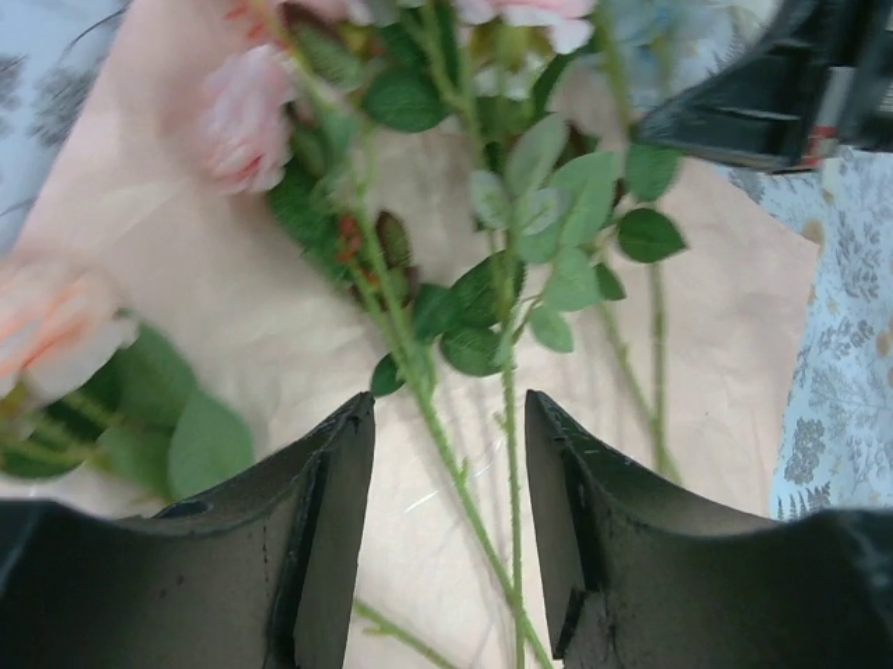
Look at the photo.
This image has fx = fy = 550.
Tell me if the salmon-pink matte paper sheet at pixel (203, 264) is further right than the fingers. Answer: no
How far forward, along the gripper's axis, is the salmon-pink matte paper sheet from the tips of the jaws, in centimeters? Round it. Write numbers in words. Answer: eleven centimetres
